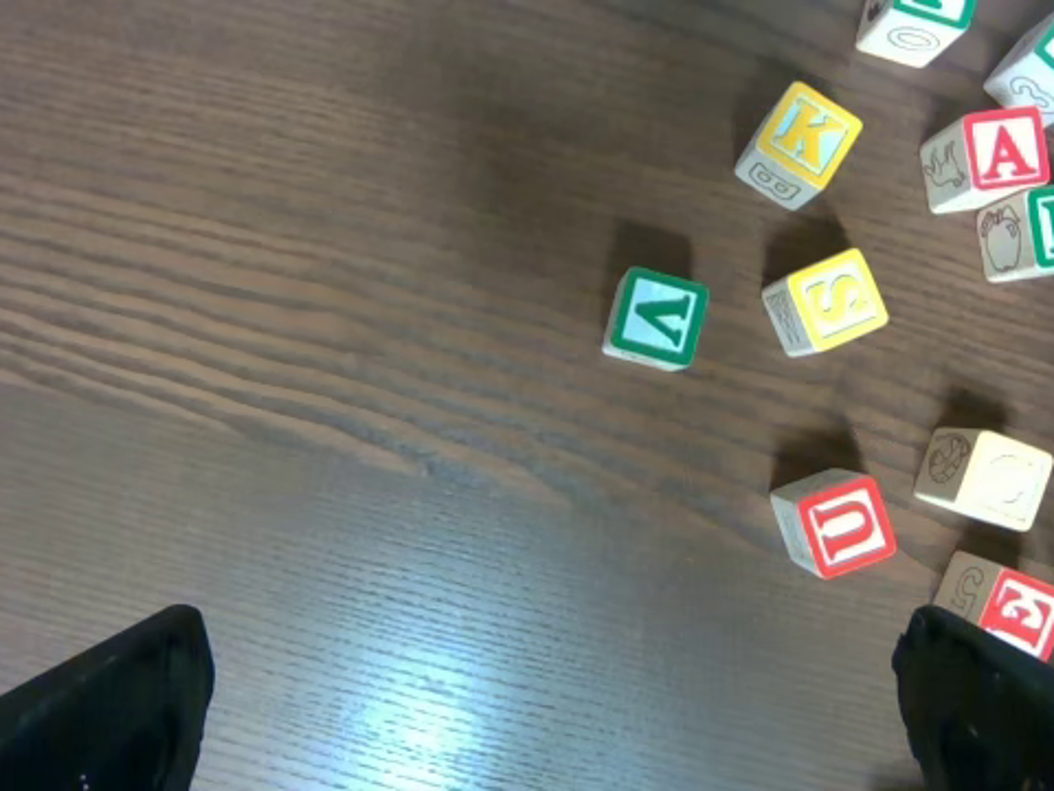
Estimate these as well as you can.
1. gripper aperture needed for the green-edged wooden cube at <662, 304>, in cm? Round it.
3 cm
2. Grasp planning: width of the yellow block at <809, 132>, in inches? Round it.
1 in
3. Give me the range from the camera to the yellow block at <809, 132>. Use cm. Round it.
26 cm
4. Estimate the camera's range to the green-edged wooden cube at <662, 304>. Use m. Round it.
0.26 m
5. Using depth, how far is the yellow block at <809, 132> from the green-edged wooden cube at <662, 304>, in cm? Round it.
8 cm
